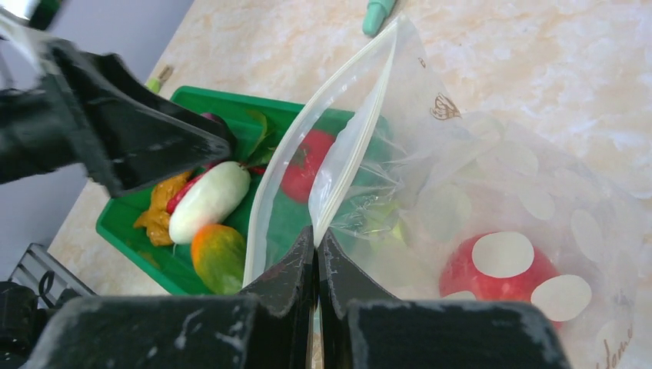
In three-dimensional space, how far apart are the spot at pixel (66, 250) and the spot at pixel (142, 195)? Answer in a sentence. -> My estimate is 23.3cm.
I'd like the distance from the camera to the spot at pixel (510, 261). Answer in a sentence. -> That's 26.2cm.
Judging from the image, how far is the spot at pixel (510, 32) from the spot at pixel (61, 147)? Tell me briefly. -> Roughly 42.6cm.
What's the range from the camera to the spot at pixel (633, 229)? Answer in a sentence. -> Its depth is about 24.7cm.
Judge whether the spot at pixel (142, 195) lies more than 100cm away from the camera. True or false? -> false
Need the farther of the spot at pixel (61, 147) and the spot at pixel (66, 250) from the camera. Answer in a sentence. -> My answer is the spot at pixel (66, 250).
